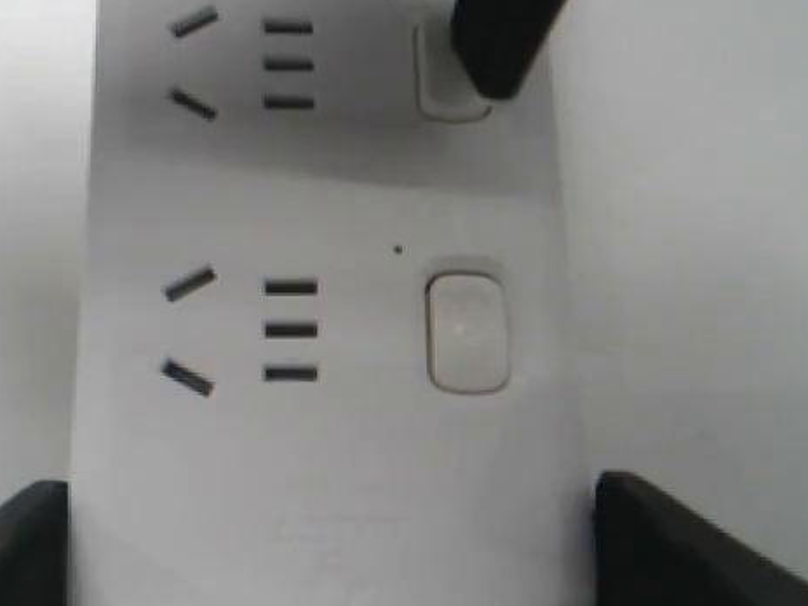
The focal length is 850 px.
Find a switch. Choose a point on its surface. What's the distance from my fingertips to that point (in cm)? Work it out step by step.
Where the fingertips would meet: pixel (336, 574), depth ≈ 12.0 cm
Switch: pixel (469, 323), depth ≈ 10.9 cm
Ahead = object depth − fingertip depth = 10.9 − 12.0 = -1.1 cm
Right of the fingertips ≈ 1.7 cm
Down from the fingertips ≈ -3.5 cm
Straight-line distance = √(ahead² + right² + down²) = √((-1.1)² + 1.7² + (-3.5)²) = 4.0 cm
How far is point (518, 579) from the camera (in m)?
0.103
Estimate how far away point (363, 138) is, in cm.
11.4
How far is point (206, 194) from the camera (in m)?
0.111
